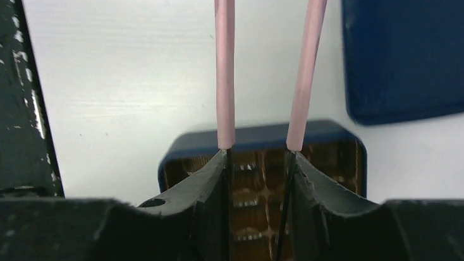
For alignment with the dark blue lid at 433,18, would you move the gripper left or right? right
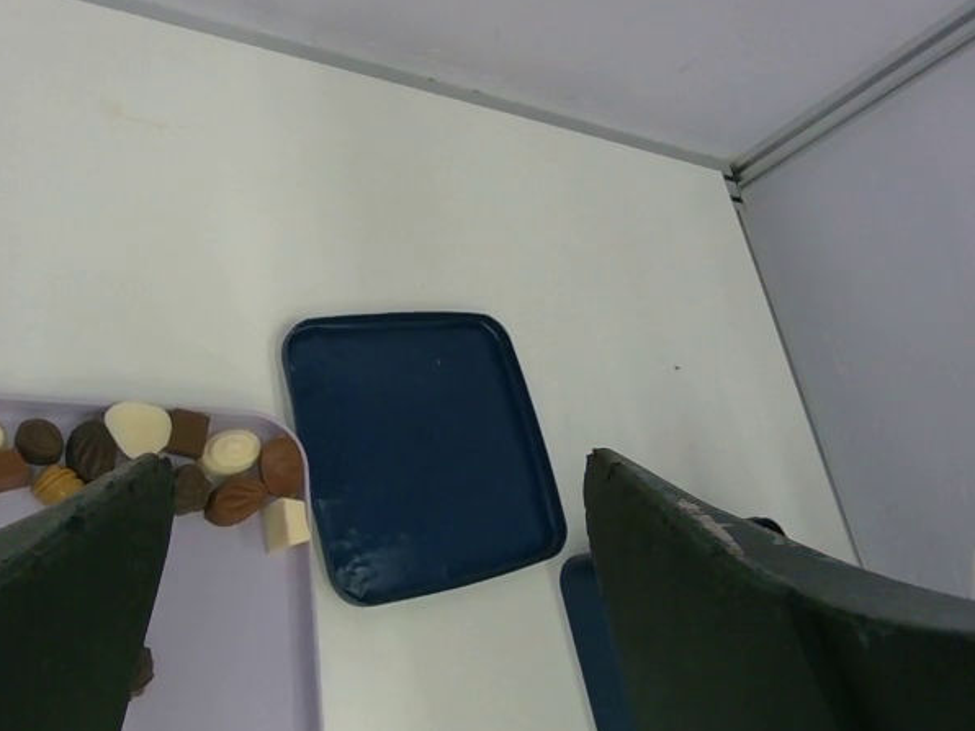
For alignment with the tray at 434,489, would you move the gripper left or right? right
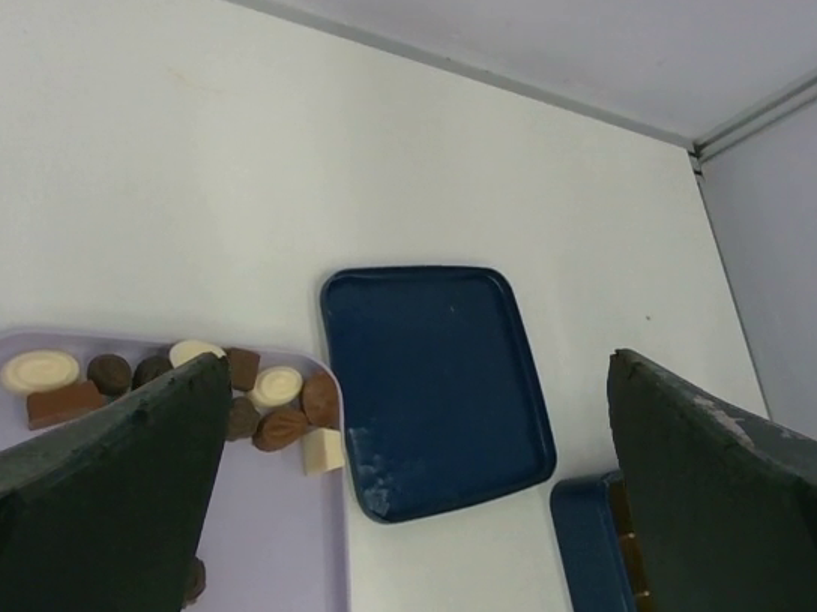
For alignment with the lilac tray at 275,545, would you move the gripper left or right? left
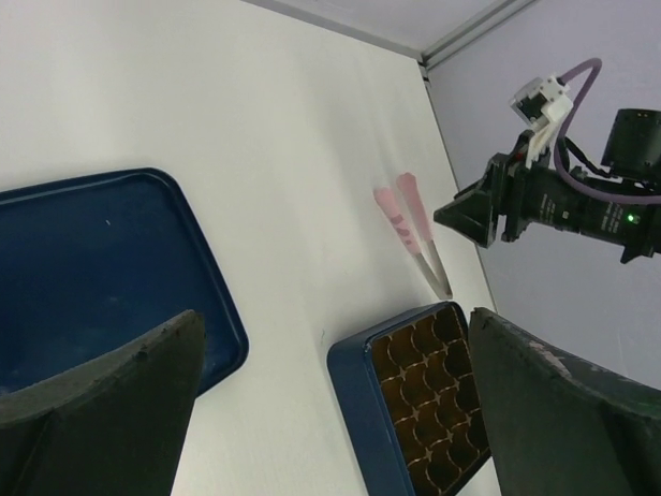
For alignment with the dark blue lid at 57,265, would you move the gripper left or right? left
